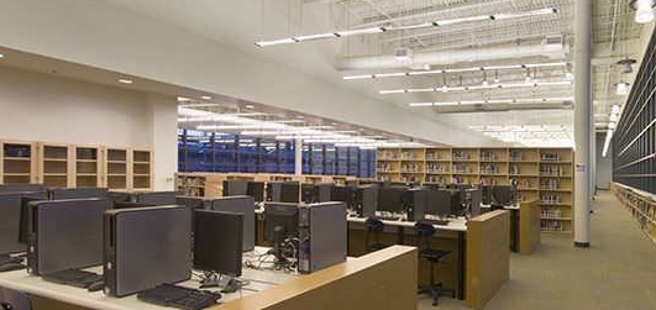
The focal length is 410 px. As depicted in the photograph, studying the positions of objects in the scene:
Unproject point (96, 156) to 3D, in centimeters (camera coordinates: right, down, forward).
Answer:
(-372, 5, 985)

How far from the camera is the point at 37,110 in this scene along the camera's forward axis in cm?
935

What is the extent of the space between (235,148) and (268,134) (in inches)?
116

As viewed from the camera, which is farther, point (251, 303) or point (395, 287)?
point (395, 287)

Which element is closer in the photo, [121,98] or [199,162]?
[121,98]

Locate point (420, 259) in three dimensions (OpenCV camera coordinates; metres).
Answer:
(1.30, 1.37, 5.19)

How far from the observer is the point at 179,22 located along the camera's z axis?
29.4ft

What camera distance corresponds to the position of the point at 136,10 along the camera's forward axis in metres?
8.51

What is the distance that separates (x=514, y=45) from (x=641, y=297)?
23.8ft

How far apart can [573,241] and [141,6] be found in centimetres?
876

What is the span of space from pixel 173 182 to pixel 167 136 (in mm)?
992

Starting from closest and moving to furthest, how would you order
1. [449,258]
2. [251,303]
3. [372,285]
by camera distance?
[251,303], [372,285], [449,258]

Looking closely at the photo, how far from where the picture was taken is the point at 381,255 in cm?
241

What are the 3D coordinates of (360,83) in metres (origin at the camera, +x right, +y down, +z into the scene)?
(1.35, -2.15, 12.87)

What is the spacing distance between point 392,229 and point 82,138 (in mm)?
6696

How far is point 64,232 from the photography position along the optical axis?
3.07 meters

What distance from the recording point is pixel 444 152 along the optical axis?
409 inches

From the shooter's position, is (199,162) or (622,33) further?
(199,162)

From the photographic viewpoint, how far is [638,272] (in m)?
4.56

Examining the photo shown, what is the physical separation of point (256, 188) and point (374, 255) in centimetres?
624

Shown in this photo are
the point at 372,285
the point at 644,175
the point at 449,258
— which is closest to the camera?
the point at 372,285

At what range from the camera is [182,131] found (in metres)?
17.2

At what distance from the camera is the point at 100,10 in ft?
26.6
